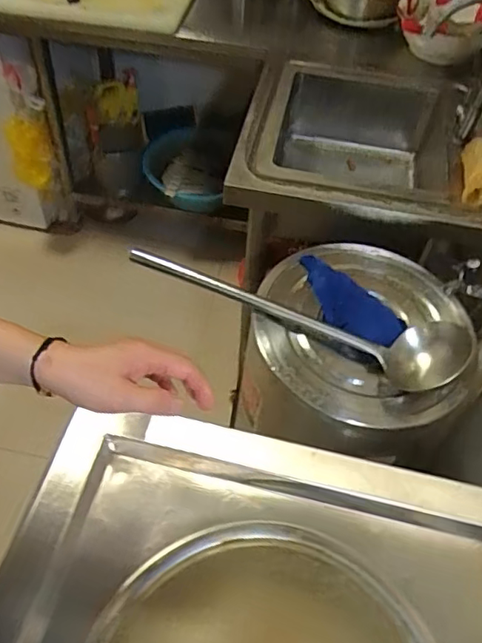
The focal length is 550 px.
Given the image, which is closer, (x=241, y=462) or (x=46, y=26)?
(x=241, y=462)

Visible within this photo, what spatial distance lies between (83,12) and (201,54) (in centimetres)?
28.1

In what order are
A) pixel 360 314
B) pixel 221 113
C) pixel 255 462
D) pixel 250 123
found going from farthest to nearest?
pixel 221 113, pixel 250 123, pixel 360 314, pixel 255 462

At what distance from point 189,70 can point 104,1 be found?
516mm

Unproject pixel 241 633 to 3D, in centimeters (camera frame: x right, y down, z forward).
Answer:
(0.0, 27.6, 50.9)

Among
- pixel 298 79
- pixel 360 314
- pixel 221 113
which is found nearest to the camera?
pixel 360 314

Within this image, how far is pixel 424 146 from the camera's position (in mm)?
1206

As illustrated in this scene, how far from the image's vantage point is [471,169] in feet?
3.02

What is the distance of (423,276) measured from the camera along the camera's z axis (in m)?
0.88

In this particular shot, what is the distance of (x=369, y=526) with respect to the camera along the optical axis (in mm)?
620

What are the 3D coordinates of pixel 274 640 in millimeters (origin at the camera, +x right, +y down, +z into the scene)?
(29, 281, 506)

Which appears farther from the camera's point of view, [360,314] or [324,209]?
[324,209]

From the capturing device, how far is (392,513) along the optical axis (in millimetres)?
610

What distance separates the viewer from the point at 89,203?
1728 mm

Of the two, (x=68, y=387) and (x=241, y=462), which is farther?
(x=241, y=462)

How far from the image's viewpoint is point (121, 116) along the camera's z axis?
5.776 ft

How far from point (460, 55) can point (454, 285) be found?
697 millimetres

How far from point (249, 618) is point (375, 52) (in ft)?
3.87

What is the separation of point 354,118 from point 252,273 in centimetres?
44.2

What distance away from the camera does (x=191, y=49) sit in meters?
1.17

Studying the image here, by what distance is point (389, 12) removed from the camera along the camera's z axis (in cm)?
116.3

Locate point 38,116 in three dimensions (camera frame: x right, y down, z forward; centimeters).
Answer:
(-54.3, -55.0, 144.9)

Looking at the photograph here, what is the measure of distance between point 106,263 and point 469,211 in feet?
4.02
